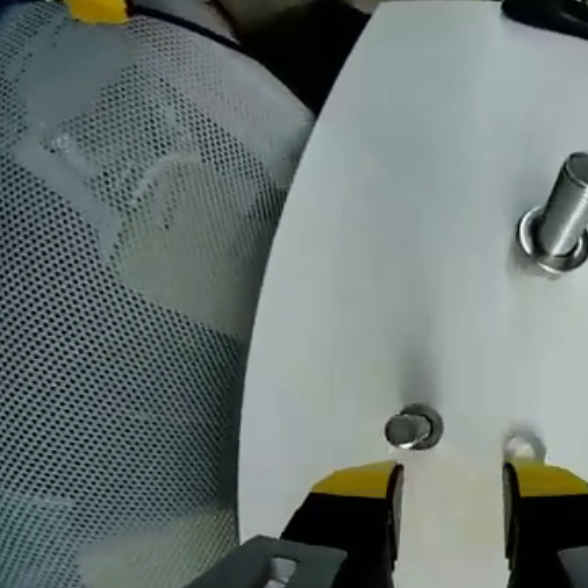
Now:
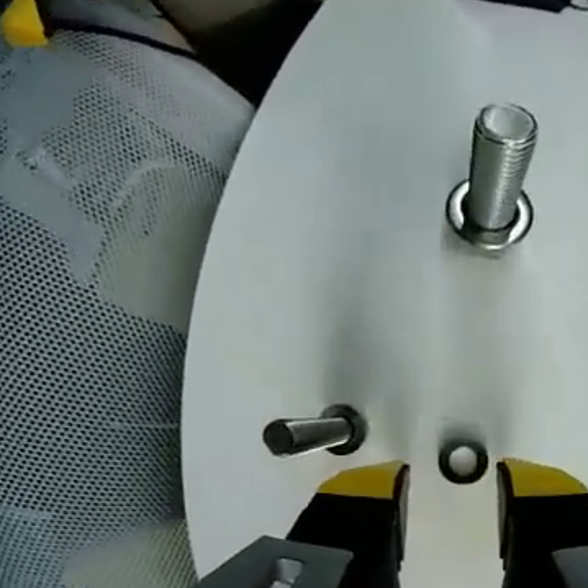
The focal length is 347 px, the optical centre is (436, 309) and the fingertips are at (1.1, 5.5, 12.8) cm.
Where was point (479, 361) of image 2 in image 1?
[538, 373]
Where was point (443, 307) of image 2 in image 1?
[508, 322]
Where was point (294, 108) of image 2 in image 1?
[354, 119]
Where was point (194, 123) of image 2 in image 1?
[253, 123]
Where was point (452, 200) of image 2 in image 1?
[521, 227]
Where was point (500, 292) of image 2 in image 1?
[559, 312]
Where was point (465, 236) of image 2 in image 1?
[533, 259]
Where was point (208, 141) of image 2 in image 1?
[270, 145]
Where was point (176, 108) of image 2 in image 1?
[232, 105]
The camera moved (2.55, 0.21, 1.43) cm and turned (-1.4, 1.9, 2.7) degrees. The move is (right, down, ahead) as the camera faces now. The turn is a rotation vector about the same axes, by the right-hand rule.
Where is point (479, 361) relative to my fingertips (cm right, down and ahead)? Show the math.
Same point in image 1: (538, 373)
Lens distortion: too large to triangulate
Depth by eye ≈ 13.8 cm
Right of the camera = (x - centre x) × depth / focal length = (479 - 436) × 13.8 / 347 = 1.7 cm
Down from the camera = (y - centre y) × depth / focal length = (361 - 309) × 13.8 / 347 = 2.1 cm
From the fingertips = (right, down, depth) - fingertips = (1.7, 2.1, 13.8) - (1.1, 5.5, 12.8) = (0.6, -3.4, 1.0) cm
Between the fingers? no
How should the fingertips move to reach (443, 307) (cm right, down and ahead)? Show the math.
Same point in image 1: (508, 322)
Lens distortion: small
Corrected for the turn = (508, 322) rotated by (1.4, -1.9, -2.7) degrees = (496, 310)
Parallax in x = 496 - 443 = 53 px
Pixels from centre = 496 - 436 = 60 px
Depth = (focal length × move right - pixels from centre × move ahead) / parallax = (347 × 2.55 - 60 × 1.43) / 53 = (884.85 - 85.8) / 53 = 799.05 / 53 = 15.1 cm
Right of the camera = (x - centre x) × depth / focal length = (443 - 436) × 15.1 / 347 = 0.3 cm
Down from the camera = (y - centre y) × depth / focal length = (307 - 309) × 15.1 / 347 = -0.1 cm
From the fingertips = (right, down, depth) - fingertips = (0.3, -0.1, 15.1) - (1.1, 5.5, 12.8) = (-0.8, -5.6, 2.3) cm
Between the fingers? no
